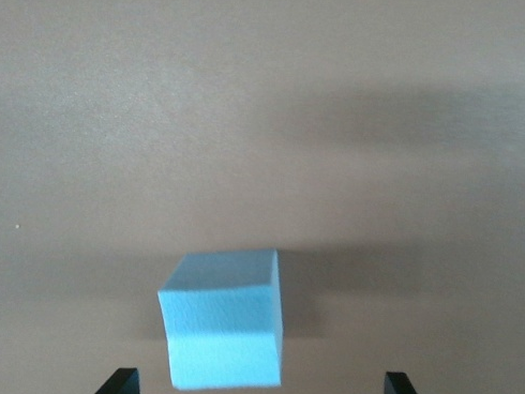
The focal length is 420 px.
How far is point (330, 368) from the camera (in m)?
0.288
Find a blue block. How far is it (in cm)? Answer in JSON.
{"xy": [223, 319], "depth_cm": 21.2}
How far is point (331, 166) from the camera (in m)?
0.249
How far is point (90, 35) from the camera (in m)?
0.229
